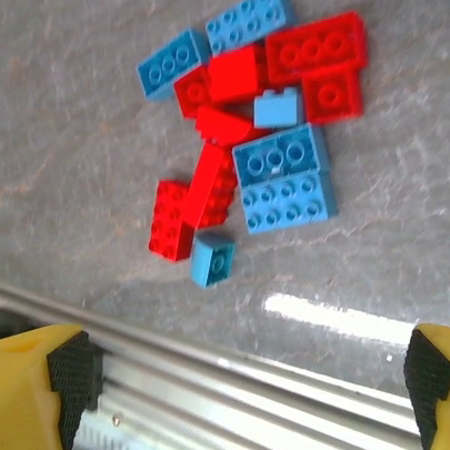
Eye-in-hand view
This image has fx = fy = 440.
- When the red lego at x=331, y=41 is spotted after the small blue lego at x=186, y=52 during a straight side-to-side glance across the photo, toward which side, left or right, is the glance moving?
= right
- Asked to hand over the right-hand one of the two as seen in the picture, which would you give, the small blue lego at x=186, y=52 or the larger light blue brick at x=297, y=150?
= the larger light blue brick
- Suppose someone pokes the larger light blue brick at x=297, y=150 so it slides left in the picture; does it go toward the centre or away from the centre of the frame?
= toward the centre
